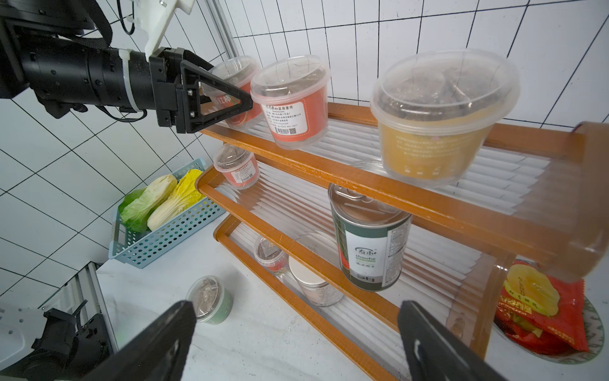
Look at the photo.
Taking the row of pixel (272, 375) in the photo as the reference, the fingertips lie above it.
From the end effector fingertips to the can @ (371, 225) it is 10 centimetres.
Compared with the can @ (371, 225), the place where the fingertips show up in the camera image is lower.
